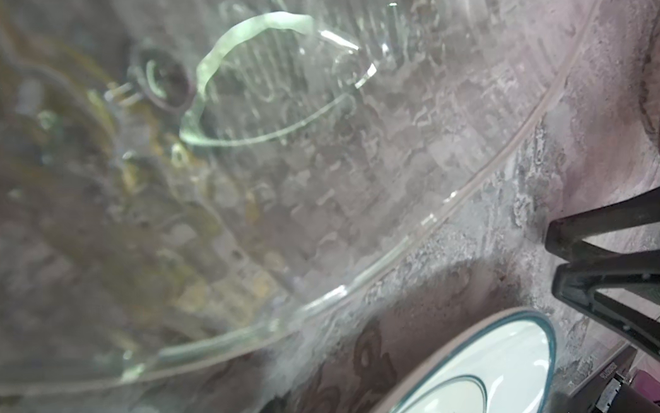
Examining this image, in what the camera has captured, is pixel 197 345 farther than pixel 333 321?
No

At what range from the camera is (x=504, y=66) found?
0.113 metres

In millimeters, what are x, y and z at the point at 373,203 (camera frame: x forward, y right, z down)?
(105, 11, -1)

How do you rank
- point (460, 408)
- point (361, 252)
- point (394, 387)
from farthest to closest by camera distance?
point (460, 408), point (394, 387), point (361, 252)

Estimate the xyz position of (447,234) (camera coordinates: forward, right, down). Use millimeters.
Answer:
(130, 37, 8)

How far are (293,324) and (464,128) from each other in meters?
0.065

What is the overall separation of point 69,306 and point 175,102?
0.109ft

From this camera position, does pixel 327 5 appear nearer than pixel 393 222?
Yes

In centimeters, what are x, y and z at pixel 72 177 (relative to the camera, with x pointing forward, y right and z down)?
(6.8, -3.4, -0.4)

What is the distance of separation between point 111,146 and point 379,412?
10.4 centimetres

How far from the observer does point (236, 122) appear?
77mm

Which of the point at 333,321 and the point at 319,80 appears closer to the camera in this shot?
the point at 319,80

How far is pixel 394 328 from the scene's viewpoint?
133 millimetres

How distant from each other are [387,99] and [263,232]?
0.037 metres

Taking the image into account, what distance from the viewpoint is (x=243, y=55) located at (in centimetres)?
7.3

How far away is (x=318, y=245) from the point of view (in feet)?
0.328

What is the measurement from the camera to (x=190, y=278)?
85 millimetres

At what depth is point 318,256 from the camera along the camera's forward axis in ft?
0.333

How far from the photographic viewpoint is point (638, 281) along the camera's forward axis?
13.4 cm

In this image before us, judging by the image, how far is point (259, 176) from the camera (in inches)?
3.31

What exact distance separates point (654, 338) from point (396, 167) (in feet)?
0.415

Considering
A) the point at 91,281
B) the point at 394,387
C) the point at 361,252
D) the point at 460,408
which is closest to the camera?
the point at 91,281

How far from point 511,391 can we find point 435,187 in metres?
0.122
